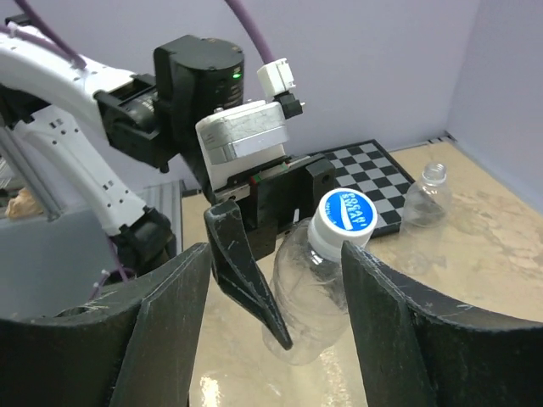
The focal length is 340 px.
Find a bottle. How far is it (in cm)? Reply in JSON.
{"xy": [428, 198], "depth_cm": 47.4}
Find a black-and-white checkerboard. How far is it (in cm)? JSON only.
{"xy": [366, 169], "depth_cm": 78.1}
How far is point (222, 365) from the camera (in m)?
0.485
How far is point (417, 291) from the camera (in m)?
0.090
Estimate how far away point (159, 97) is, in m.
0.276
